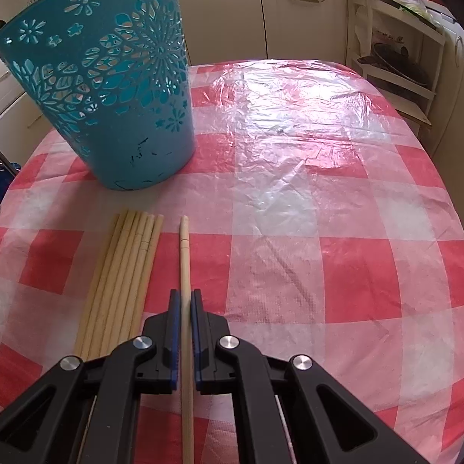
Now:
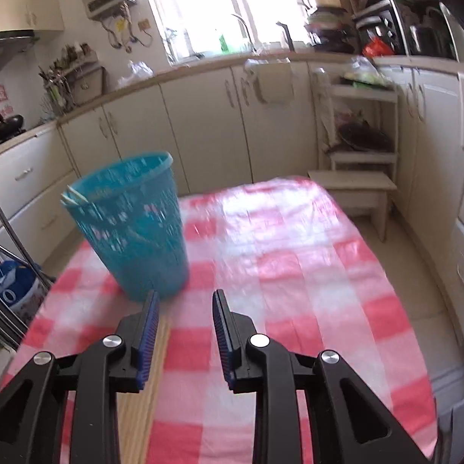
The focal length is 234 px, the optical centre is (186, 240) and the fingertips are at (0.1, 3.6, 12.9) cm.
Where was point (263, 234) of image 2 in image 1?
[303, 111]
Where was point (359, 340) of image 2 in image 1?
[436, 297]
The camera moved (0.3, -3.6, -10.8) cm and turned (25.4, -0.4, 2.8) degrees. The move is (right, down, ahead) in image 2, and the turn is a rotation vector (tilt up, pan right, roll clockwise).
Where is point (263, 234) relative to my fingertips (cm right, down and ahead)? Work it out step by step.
Match in image 1: (303, 111)
Lens distortion: too large to triangulate
Depth by eye ≈ 34.5 cm
Right of the camera ≈ 11.8 cm
Down from the camera ≈ -1.0 cm
Offset = (right, down, depth) - fingertips = (11.8, -1.0, 34.5) - (0.1, 3.6, 12.9) = (11.7, -4.6, 21.6) cm
Would the fingertips close on that exact spot? no
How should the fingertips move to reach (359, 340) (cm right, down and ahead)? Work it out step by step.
Match in image 1: (436, 297)
Lens distortion: too large to triangulate
Depth by eye ≈ 16.5 cm
Right of the camera ≈ 16.8 cm
Down from the camera ≈ 9.7 cm
Offset = (right, down, depth) - fingertips = (16.8, 9.7, 16.5) - (0.1, 3.6, 12.9) = (16.7, 6.1, 3.6) cm
Would the fingertips close on that exact spot? no
